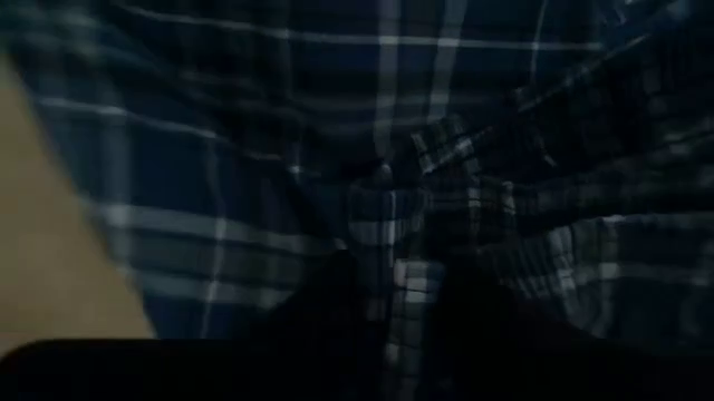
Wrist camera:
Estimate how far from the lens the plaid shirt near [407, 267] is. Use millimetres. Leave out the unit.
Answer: 104
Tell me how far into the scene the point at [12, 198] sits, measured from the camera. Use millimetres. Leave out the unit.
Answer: 112
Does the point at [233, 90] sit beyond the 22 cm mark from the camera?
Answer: No
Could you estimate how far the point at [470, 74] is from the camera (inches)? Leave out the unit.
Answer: 4.9
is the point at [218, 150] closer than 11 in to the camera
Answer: Yes
